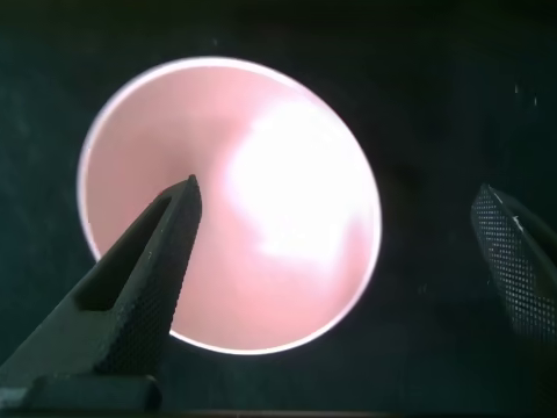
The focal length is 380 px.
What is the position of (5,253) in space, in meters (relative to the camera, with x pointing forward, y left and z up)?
(0.311, 0.214, -0.035)

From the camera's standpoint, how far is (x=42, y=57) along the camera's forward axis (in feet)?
0.827

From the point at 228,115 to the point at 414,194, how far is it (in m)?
0.120

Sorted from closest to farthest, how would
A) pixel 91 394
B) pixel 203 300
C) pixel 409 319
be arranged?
pixel 91 394 < pixel 203 300 < pixel 409 319

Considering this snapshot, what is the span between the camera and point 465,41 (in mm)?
195

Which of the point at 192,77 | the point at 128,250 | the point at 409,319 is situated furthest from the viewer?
the point at 409,319

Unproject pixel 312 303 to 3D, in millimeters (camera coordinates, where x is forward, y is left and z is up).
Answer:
(202, -19, -51)

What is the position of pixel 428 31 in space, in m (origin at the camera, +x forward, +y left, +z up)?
(0.198, -0.081, 0.096)

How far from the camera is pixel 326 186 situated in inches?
8.67

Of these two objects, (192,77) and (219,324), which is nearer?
(192,77)

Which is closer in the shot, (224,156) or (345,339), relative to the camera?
(224,156)

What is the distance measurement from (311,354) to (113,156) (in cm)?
18.9

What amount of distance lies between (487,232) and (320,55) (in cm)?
14.5

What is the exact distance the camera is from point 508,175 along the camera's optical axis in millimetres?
210

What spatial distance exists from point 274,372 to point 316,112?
210 mm

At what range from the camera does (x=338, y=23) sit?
0.206 metres

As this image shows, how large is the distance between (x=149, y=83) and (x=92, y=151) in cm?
4.6

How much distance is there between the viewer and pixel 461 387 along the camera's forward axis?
0.832ft

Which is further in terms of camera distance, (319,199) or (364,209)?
(319,199)

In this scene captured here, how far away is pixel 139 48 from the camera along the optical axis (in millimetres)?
236

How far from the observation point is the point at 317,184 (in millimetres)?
224

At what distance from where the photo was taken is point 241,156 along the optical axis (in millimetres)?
238

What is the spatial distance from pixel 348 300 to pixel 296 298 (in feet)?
0.154
